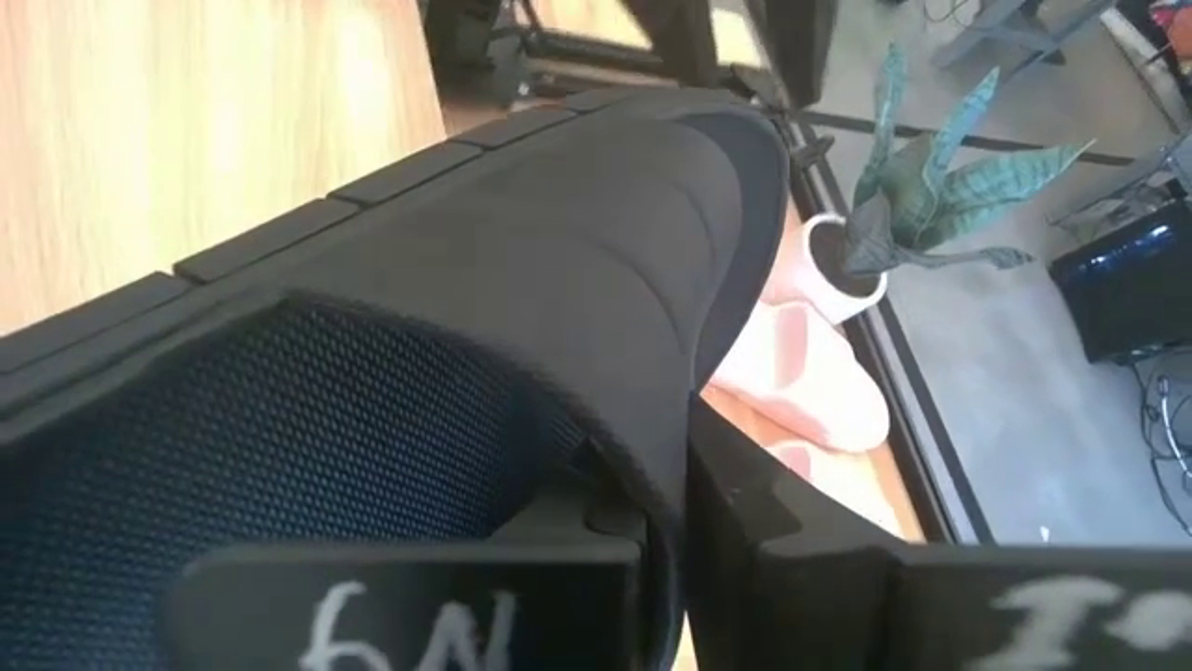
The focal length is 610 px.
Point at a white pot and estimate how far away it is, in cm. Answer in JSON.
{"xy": [796, 282], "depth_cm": 53.5}
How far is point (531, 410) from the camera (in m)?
0.09
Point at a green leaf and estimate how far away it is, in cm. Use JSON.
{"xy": [891, 82], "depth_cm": 45.1}
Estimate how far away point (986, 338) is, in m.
2.37
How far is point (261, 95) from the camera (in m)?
0.29
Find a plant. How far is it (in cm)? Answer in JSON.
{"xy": [921, 204], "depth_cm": 42.5}
